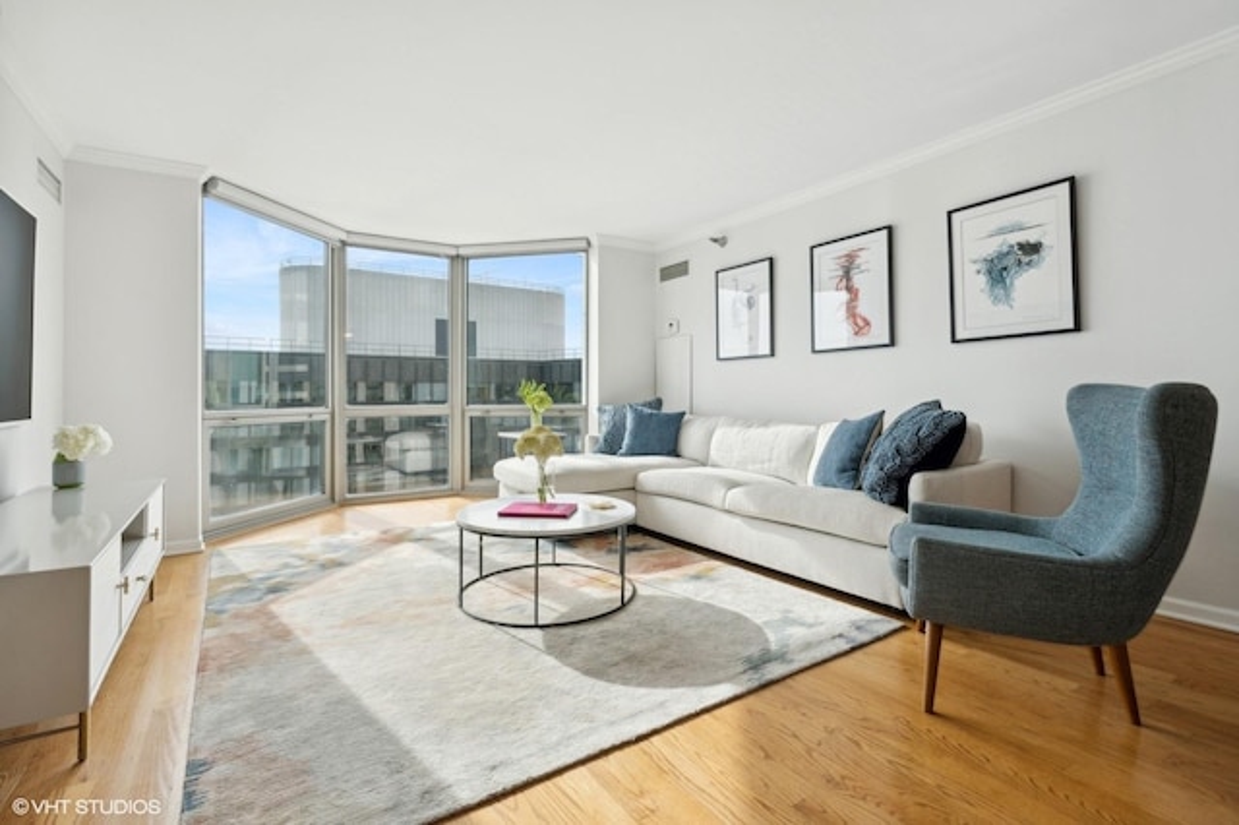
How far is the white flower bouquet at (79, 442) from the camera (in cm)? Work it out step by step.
Edges: (52, 445), (113, 441)
Actual size ≈ 28.9 cm
Apparent size = √((113 − 52)² + (445 − 441)²) = 61 px
Focal length ≈ 610 px
Distance from the camera = focal length × actual size / apparent size = 610 × 28.9 / 61 = 289.0 cm
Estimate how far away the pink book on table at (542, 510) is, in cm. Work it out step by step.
Edges: (499, 509), (577, 510)
Actual size ≈ 36.6 cm
Apparent size = √((577 − 499)² + (510 − 509)²) = 78 px
Distance from the camera = focal length × actual size / apparent size = 610 × 36.6 / 78 = 286.2 cm
